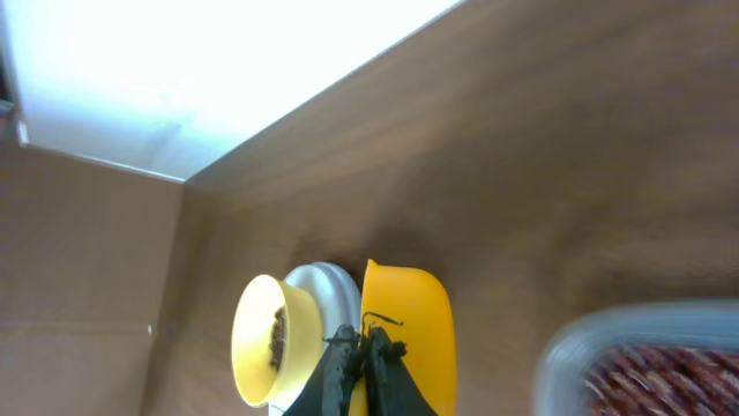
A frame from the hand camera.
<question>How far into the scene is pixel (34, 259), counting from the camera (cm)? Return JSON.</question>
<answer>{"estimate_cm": 86.7}</answer>
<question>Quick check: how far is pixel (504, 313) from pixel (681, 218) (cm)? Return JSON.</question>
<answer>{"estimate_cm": 11.9}</answer>
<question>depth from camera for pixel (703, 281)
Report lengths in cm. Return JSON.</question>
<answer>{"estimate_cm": 18.7}</answer>
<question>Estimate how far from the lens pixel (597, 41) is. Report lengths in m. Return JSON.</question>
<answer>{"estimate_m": 0.255}</answer>
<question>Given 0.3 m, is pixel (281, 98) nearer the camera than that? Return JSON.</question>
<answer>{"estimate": false}</answer>
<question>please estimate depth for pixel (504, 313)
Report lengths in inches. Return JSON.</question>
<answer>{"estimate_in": 10.4}</answer>
